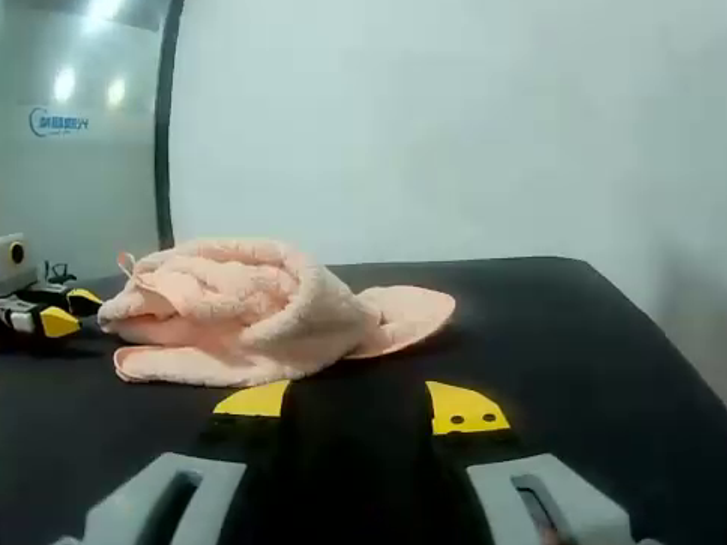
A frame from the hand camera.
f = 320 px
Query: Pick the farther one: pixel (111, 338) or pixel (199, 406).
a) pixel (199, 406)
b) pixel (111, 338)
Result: b) pixel (111, 338)
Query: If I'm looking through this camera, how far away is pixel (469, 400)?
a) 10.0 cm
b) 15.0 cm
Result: a) 10.0 cm
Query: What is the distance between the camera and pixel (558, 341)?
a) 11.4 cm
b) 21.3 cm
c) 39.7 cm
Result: b) 21.3 cm
